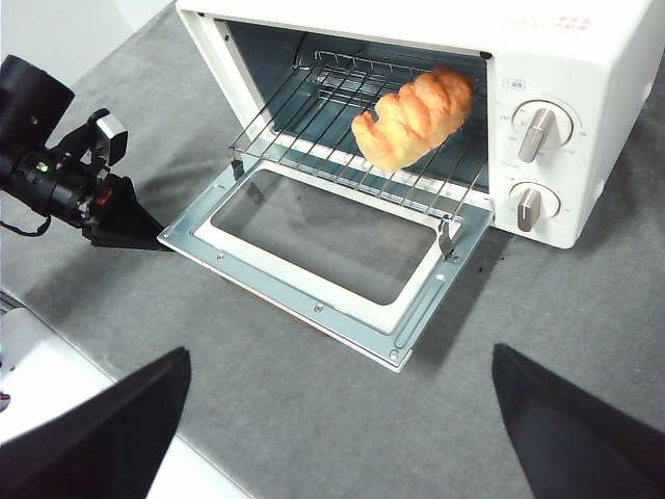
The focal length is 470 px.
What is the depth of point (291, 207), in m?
0.53
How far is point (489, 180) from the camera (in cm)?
36.7
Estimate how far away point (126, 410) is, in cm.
9.2
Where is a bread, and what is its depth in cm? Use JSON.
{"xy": [430, 106], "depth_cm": 37.7}
